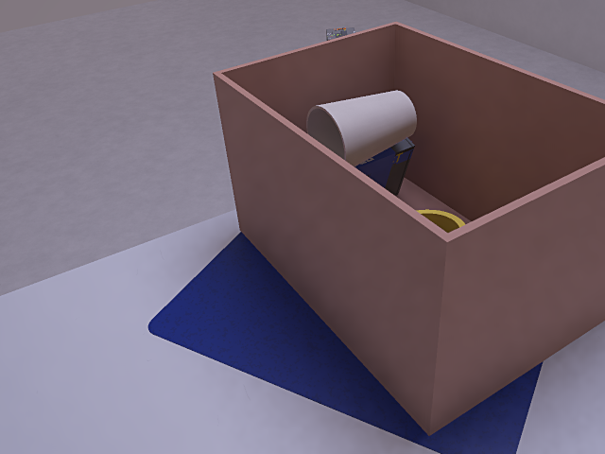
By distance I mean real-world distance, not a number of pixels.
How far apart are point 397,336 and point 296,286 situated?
0.198m

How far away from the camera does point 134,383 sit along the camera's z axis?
1.955 feet

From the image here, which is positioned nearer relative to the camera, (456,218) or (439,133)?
(456,218)

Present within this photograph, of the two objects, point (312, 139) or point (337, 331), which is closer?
point (312, 139)

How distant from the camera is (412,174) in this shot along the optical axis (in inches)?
32.98

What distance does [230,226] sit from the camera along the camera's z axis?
0.799m

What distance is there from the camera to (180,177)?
2559 mm

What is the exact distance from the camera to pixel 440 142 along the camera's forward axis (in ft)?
2.487

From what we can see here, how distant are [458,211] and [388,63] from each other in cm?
21.6

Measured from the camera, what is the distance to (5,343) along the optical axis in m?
0.655

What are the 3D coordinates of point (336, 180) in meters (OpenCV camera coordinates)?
(0.028, -0.039, 0.495)

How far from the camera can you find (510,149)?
65.4cm

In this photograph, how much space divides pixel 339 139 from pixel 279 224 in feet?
0.475

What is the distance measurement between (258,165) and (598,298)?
0.374m

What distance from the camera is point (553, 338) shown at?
1.843 feet

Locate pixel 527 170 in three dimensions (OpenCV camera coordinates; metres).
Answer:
(0.249, -0.062, 0.645)
